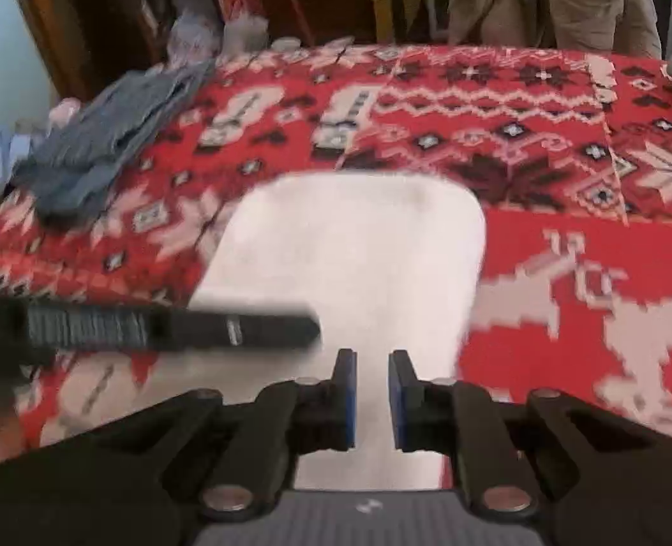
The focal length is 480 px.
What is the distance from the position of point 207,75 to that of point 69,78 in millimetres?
1486

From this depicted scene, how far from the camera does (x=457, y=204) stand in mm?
257

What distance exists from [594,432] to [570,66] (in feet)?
1.652

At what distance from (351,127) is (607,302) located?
27.9cm

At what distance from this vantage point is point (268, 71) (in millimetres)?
562

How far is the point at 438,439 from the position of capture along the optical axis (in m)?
0.089

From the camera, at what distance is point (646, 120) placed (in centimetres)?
35.0

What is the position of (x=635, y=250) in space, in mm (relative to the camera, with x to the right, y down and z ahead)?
(191, -12, 259)

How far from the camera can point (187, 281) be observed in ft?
1.066

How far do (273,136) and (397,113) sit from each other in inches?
4.75

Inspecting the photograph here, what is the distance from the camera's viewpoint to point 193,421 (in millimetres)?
77

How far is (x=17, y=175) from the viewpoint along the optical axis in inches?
18.84

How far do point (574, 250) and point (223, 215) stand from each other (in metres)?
0.261

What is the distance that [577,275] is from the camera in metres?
0.258

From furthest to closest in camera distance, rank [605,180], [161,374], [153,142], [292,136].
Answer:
[153,142]
[292,136]
[605,180]
[161,374]

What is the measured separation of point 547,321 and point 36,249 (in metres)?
0.439

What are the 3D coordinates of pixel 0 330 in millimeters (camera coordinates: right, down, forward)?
(-84, 15, 97)

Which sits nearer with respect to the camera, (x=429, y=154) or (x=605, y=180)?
(x=605, y=180)

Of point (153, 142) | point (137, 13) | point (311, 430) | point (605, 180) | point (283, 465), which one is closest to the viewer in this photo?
point (283, 465)

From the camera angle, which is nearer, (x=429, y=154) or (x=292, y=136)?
(x=429, y=154)

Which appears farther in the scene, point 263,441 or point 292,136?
point 292,136

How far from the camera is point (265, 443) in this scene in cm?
7.1

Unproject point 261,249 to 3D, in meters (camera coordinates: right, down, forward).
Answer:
(-0.041, -0.013, 0.261)
